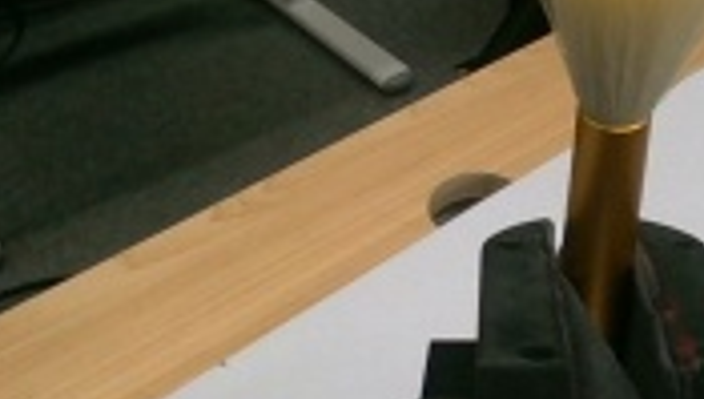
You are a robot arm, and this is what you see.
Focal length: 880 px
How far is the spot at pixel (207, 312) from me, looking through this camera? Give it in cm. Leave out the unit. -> 38.7
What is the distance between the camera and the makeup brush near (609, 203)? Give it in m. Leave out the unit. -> 0.091
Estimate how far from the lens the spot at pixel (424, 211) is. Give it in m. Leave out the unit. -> 0.421
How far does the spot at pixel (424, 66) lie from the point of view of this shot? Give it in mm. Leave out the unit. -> 1679
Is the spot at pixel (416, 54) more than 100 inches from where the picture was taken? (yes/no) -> No.
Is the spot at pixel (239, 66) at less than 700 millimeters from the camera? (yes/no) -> No.
